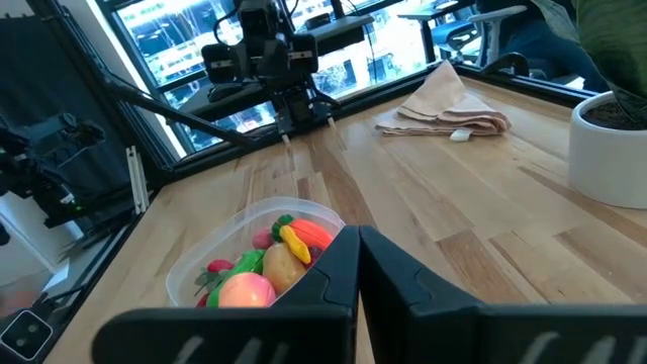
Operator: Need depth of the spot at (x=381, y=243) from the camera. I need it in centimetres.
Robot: 9.0 centimetres
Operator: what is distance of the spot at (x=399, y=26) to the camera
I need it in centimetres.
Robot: 316.7 centimetres
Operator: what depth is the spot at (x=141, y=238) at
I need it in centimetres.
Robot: 54.9 centimetres
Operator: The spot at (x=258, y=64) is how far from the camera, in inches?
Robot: 20.4 inches
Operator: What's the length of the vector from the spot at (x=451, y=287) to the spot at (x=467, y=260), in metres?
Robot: 0.257 metres
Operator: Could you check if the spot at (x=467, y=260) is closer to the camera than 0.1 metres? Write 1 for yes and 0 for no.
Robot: 0
